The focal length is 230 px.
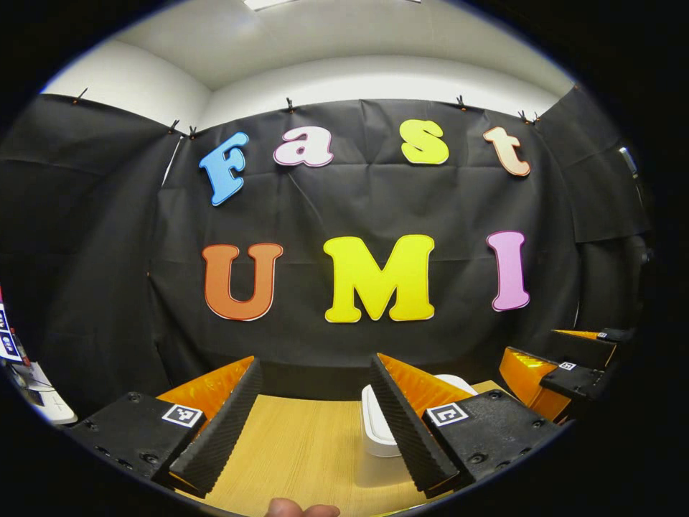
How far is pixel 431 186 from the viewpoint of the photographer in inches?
28.89

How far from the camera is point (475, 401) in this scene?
0.066m

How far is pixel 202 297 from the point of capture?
0.667 metres

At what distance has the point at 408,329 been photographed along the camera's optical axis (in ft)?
2.122

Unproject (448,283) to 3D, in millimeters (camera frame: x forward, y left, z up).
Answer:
(664, -326, -85)

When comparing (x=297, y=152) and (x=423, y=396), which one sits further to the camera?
(x=297, y=152)

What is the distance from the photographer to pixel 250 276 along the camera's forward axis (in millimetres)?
693

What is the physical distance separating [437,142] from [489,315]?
2.437 feet

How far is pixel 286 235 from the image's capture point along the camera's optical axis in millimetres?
726

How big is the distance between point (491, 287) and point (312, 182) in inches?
28.00

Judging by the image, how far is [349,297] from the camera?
0.673m

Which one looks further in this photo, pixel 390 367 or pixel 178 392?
pixel 390 367

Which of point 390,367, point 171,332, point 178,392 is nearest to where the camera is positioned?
point 178,392

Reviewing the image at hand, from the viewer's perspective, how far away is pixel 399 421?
7.6cm

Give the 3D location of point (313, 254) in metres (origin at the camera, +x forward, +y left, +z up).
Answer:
(0.711, 0.095, 0.014)

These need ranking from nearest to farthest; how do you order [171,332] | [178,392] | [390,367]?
[178,392] → [390,367] → [171,332]

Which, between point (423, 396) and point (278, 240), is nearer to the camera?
point (423, 396)

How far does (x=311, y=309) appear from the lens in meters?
0.667

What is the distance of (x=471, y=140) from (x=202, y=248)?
3.889 feet

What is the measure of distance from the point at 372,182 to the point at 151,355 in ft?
3.570

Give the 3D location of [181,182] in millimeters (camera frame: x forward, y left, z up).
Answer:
(718, 656, 365)

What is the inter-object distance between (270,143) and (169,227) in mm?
538

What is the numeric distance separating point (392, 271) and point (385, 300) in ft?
0.336
